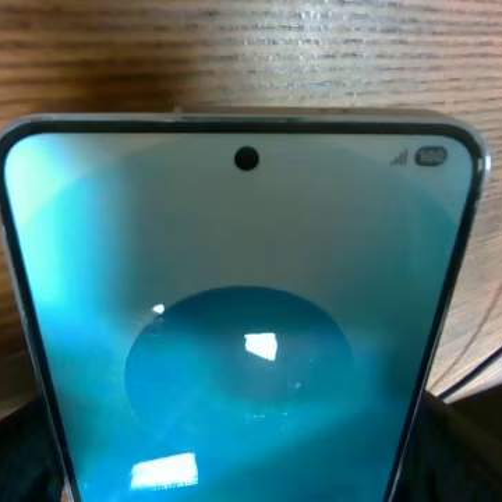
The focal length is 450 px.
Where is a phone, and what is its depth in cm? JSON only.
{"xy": [234, 244], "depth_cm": 6.3}
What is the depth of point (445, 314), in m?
0.074
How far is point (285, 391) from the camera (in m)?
0.077
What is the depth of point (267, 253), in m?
0.064
